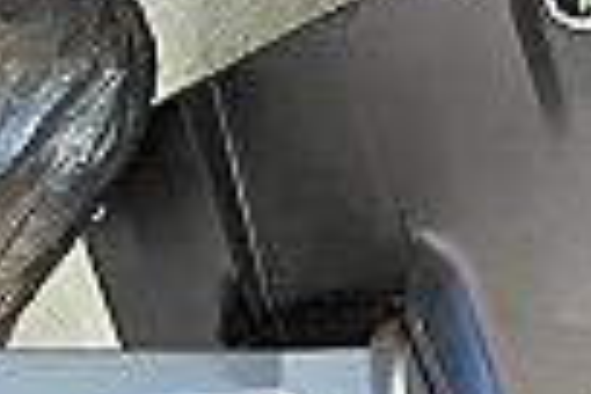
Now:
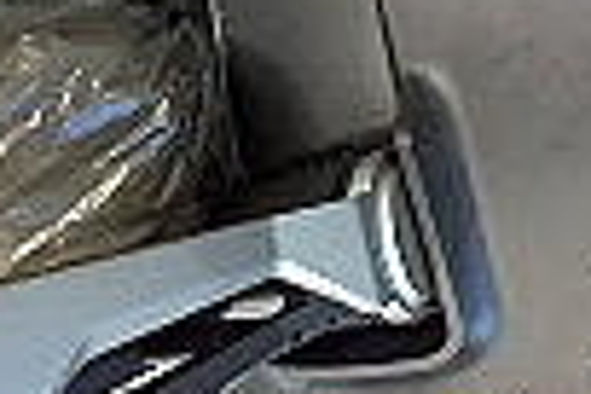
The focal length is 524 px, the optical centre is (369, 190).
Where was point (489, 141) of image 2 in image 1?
[502, 310]
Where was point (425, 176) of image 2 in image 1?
[440, 346]
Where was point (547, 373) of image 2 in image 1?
out of view
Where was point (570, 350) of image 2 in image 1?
out of view
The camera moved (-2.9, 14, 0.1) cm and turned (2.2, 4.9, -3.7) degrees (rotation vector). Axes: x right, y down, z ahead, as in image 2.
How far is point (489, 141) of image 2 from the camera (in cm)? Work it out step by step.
In image 1: (502, 310)
Lens distortion: small
With the camera's turn undone = (502, 310) rotated by (-2.2, -4.9, 3.7) degrees = (448, 336)
Shift in y = 336 − 141 = 195 px
Pixels from centre = 336 − 190 = 146 px
Depth = (focal length × move down − pixels from centre × move ahead) / shift = (524 × 14 − 146 × 0.1) / 195 = (7336 − 14.6) / 195 = 7321.4 / 195 = 37.5 cm
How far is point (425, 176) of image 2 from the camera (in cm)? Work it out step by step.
In image 1: (440, 346)
Lens distortion: small
With the camera's turn undone = (440, 346) rotated by (-2.2, -4.9, 3.7) degrees = (385, 370)
Shift in y = 370 − 176 = 194 px
Pixels from centre = 370 − 190 = 180 px
Depth = (focal length × move down − pixels from centre × move ahead) / shift = (524 × 14 − 180 × 0.1) / 194 = (7336 − 18) / 194 = 7318 / 194 = 37.7 cm
